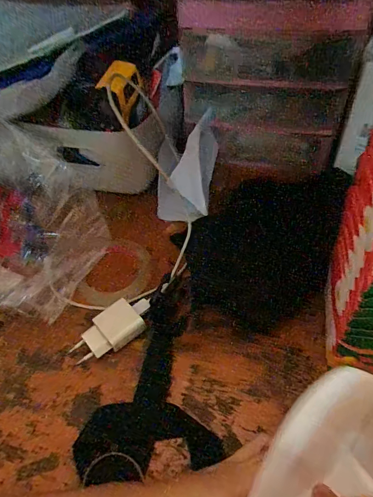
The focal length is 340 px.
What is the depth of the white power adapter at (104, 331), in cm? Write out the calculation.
Edge pixels: (76, 363), (148, 308)
Actual size ≈ 9.6 cm
Size in the image = √((148 − 76)² + (363 − 308)²) = 91 px
Distance from the camera = focal length × actual size / size in the image = 340 × 9.6 / 91 = 35.9 cm
